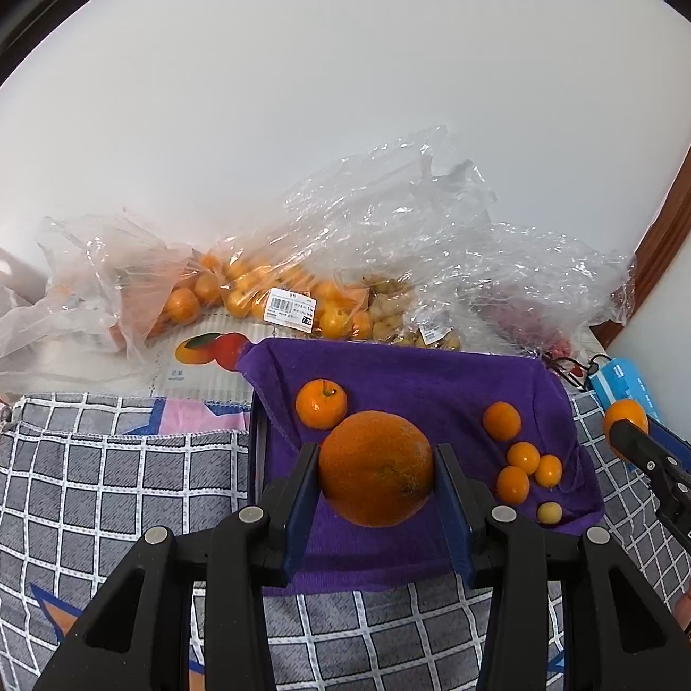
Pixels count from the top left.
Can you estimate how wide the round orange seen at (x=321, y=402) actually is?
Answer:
The real-world width of the round orange seen at (x=321, y=402) is close to 1.7 inches.
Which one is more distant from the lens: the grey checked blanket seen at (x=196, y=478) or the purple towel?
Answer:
Of the two, the grey checked blanket and the purple towel, the farther is the purple towel.
